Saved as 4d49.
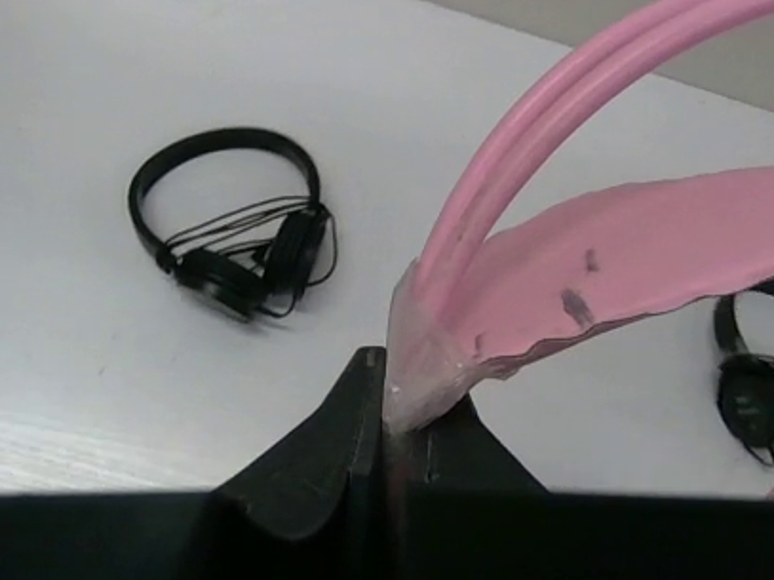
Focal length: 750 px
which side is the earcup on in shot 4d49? left
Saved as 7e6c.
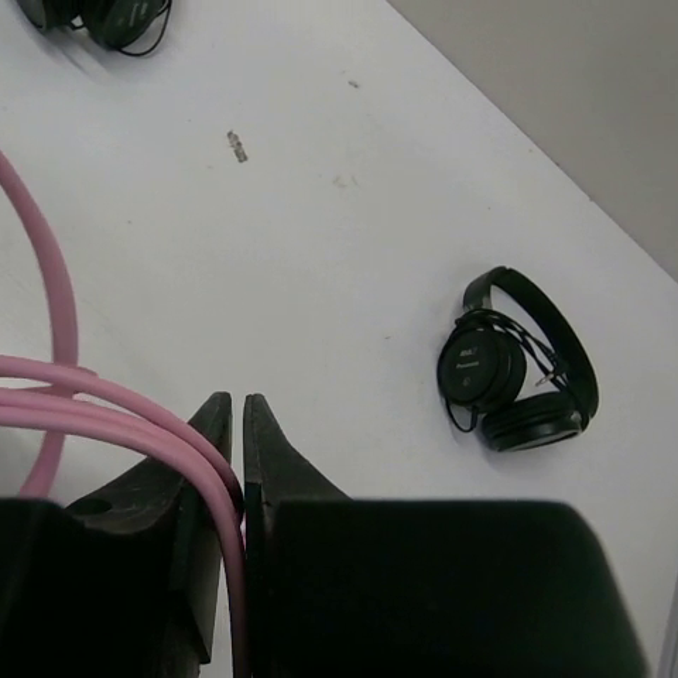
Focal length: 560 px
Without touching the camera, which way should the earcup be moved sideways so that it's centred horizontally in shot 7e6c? left
